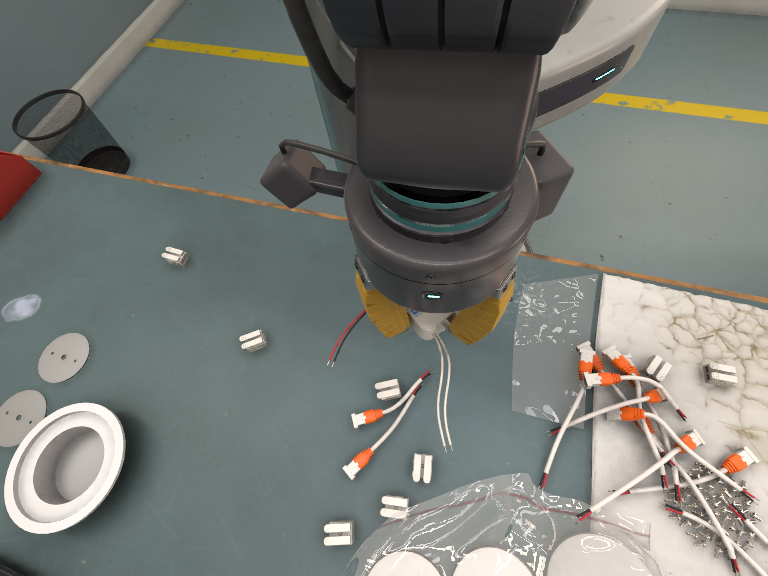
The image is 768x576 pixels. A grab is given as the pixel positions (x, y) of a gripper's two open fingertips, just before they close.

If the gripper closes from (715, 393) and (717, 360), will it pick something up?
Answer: Yes

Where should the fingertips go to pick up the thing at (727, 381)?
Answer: [[713, 356], [718, 396]]

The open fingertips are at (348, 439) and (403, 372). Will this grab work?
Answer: Yes

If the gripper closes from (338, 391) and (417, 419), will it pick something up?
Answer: No

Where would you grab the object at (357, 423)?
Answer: [[378, 375], [403, 441]]

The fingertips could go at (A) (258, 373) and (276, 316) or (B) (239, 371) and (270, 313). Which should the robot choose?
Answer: B

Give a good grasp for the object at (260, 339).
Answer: [[251, 327], [260, 358]]

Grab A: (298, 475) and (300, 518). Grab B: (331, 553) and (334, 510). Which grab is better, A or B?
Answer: B

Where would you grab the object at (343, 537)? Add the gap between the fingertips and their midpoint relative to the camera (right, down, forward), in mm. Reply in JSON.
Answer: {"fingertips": [[339, 558], [340, 506]], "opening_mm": 39, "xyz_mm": [-38, 215, 333]}

